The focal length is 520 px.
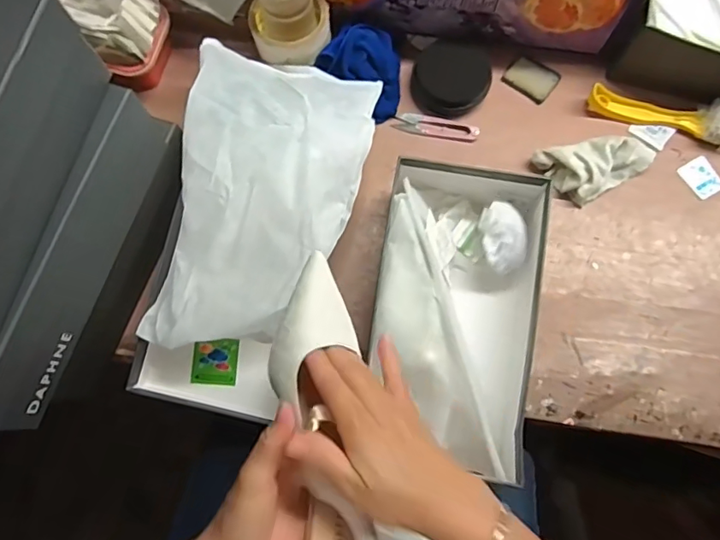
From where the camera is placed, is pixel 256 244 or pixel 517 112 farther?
pixel 517 112

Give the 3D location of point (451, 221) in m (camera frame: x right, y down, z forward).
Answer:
(0.101, -0.054, 0.583)

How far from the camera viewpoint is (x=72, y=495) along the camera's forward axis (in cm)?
128.4

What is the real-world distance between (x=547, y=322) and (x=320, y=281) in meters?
0.293

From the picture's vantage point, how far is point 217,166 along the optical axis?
524 mm

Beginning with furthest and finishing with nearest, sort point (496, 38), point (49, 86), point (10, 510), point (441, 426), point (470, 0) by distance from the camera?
1. point (10, 510)
2. point (496, 38)
3. point (470, 0)
4. point (441, 426)
5. point (49, 86)

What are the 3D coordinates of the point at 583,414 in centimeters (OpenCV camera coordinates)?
(23.4, 15.2, 54.9)

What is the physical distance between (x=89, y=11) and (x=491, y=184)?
0.513 metres

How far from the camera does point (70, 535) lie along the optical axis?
1266 mm

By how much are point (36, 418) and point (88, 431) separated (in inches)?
39.24

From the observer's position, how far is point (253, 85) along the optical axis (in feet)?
1.807

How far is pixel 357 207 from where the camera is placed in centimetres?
61.5

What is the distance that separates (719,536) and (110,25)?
4.573 feet

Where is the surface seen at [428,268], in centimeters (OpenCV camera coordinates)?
(6.7, -0.1, 51.2)

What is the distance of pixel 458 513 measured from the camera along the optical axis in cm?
34.1

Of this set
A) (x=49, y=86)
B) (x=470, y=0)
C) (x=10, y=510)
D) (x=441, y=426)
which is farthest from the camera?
(x=10, y=510)

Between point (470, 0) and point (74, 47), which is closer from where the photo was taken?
point (74, 47)

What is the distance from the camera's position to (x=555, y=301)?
584 millimetres

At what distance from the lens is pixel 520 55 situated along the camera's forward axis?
65.6 centimetres

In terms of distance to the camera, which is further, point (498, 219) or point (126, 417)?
point (126, 417)

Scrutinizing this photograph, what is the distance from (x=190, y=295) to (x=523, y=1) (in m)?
0.480

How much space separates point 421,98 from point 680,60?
0.321m

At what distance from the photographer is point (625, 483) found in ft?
3.942
